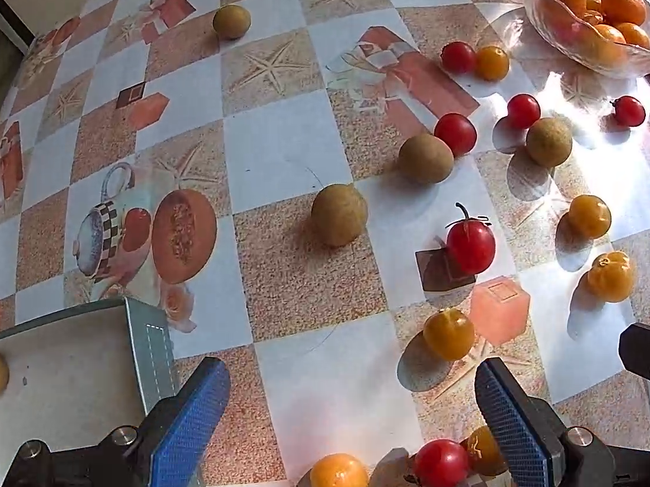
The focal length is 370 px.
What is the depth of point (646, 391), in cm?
13.7
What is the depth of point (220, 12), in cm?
19.5
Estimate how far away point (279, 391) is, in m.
0.155
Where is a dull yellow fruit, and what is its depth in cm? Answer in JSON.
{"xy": [231, 21], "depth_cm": 19.8}
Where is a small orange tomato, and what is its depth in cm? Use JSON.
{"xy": [611, 276], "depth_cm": 13.8}
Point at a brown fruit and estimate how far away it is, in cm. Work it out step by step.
Pixel: (424, 157)
Edge pixels: (402, 144), (448, 174)
Span in pixels = sqrt((448 - 402)^2 + (174 - 144)^2) = 55 px
Actual span ≈ 2.5 cm
Distance = focal length * actual span / span in pixels = 370 * 2.5 / 55 = 16.8 cm
